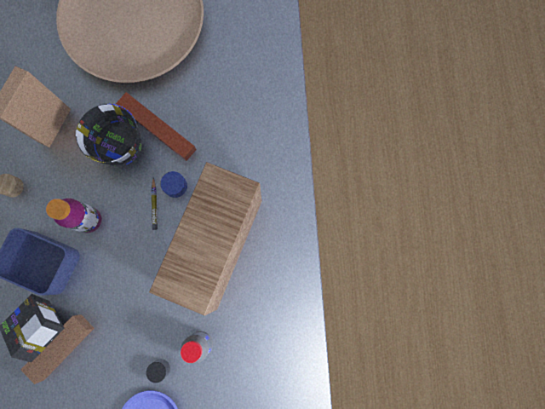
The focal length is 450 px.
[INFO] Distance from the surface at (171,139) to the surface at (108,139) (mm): 118
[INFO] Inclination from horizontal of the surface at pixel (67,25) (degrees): 27
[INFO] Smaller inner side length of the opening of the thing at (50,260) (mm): 78
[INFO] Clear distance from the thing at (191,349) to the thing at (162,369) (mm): 39
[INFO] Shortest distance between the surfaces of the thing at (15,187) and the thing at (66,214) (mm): 108
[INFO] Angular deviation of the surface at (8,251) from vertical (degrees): 0
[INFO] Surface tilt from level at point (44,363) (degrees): 0
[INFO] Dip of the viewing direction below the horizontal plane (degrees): 80
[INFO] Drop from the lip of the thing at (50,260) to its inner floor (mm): 48
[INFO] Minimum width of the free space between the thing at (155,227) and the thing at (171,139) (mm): 58
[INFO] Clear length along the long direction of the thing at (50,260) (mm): 98
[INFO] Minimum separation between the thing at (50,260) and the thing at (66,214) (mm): 31
